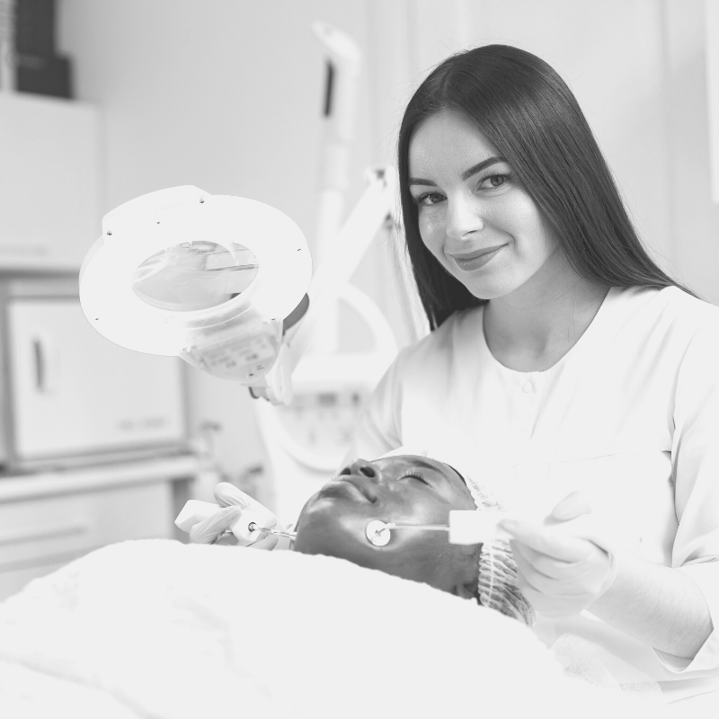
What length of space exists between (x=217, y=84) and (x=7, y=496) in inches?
54.9

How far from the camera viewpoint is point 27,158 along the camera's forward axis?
2990 mm

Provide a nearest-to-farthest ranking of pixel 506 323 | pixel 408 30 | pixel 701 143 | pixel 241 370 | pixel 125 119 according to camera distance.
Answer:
pixel 241 370 < pixel 506 323 < pixel 701 143 < pixel 408 30 < pixel 125 119

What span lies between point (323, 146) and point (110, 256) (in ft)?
2.83

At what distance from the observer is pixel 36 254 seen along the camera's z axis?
118 inches

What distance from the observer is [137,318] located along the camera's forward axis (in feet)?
3.62

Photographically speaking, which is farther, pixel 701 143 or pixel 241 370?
pixel 701 143

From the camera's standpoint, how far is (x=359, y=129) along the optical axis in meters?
2.41

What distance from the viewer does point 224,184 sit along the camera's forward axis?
9.33ft

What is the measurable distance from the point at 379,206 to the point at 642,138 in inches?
24.1

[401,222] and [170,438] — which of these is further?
[170,438]

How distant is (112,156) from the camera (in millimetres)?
3299

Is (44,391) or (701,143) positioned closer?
(701,143)

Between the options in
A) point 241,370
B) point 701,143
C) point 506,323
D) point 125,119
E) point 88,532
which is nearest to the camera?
point 241,370

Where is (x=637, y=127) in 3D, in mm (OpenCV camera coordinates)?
(550, -459, 1784)

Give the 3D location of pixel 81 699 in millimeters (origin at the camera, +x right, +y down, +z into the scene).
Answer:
(-228, 279, 739)

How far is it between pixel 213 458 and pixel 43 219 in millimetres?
999

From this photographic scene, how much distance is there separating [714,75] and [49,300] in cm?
206

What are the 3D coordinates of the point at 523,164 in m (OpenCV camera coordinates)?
(0.21, -0.25, 1.16)

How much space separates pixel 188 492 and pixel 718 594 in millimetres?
2224

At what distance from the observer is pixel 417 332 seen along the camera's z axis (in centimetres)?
166

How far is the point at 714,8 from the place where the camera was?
1.48 m

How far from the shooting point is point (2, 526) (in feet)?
8.33
